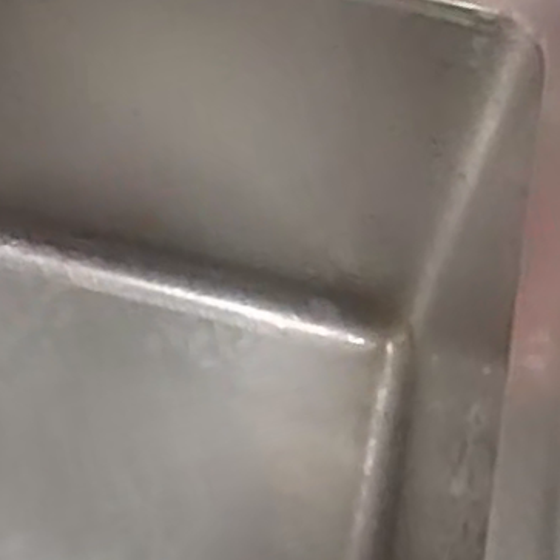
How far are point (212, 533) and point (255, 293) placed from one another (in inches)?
4.74

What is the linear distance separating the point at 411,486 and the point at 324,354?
0.080 metres

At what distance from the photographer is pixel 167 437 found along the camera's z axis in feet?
1.679

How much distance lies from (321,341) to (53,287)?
0.143 meters

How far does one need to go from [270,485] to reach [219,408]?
1.82 inches

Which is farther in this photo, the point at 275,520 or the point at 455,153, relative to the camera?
the point at 275,520

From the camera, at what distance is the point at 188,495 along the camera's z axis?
49.9cm

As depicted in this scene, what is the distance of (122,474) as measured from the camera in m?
0.504

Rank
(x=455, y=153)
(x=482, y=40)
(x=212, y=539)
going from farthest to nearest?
(x=212, y=539) → (x=455, y=153) → (x=482, y=40)

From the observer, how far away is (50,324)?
0.527 metres

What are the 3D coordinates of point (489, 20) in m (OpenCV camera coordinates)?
(0.066, -0.081, 0.320)

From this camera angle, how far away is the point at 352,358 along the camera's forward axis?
521 millimetres

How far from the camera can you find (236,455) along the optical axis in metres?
0.507

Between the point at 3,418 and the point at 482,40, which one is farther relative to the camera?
the point at 3,418

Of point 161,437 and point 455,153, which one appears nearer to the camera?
point 455,153

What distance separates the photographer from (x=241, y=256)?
20.54 inches

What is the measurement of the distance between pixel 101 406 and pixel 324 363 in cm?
11.6

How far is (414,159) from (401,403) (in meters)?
0.148

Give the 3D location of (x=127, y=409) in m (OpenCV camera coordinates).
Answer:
(-0.078, 0.066, 0.516)

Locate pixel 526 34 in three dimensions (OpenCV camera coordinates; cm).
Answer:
(7.6, -7.6, 31.7)

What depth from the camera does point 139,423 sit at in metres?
0.514

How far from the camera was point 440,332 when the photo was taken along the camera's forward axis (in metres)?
0.496

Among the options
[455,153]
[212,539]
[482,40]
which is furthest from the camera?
[212,539]
